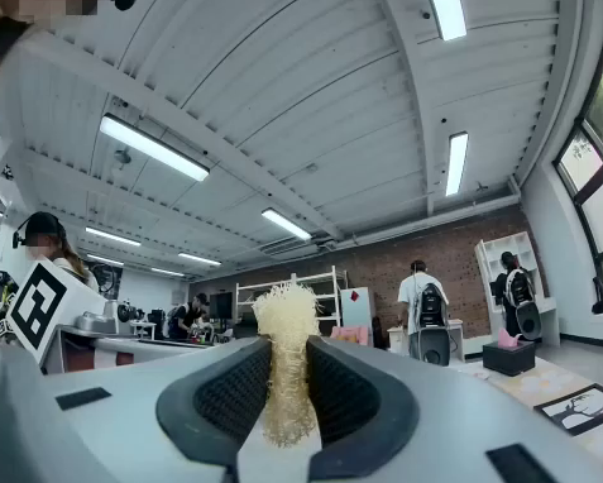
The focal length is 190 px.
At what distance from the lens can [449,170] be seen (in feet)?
6.421

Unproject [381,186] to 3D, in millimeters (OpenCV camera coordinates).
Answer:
(1278, -879, 2900)

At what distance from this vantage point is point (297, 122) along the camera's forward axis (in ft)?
5.934

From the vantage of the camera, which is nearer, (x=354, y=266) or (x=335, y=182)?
(x=335, y=182)

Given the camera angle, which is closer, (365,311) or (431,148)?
(431,148)

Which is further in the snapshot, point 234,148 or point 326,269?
point 326,269

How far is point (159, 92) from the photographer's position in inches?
49.41

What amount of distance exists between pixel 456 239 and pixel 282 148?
3535 millimetres

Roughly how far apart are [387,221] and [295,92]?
3.314m

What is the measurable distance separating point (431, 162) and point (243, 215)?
10.382 feet

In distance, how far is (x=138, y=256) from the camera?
4106 millimetres

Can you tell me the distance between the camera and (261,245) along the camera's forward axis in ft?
15.048

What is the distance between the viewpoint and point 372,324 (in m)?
3.206

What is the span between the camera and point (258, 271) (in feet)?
17.648

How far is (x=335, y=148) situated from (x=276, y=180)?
940 millimetres

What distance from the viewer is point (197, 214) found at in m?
3.342

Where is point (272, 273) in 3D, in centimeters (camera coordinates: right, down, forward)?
(-80.2, 89.8, 519.5)
